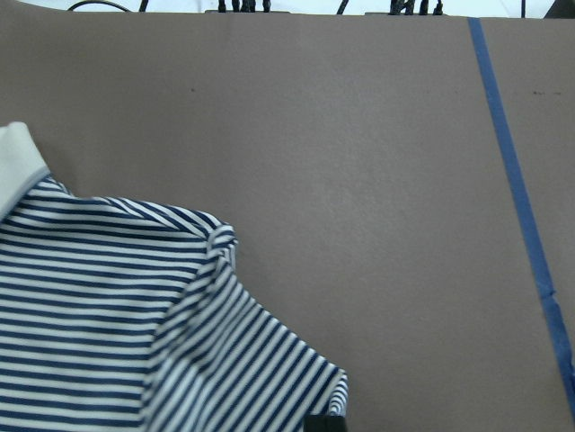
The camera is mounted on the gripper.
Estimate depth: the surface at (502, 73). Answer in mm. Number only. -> 310
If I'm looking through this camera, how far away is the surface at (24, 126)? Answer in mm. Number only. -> 260
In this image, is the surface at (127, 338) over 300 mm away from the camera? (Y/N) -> N
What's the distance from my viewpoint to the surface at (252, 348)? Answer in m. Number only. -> 0.207
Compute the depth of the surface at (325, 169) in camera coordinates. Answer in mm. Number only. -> 270
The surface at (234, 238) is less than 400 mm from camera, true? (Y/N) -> Y
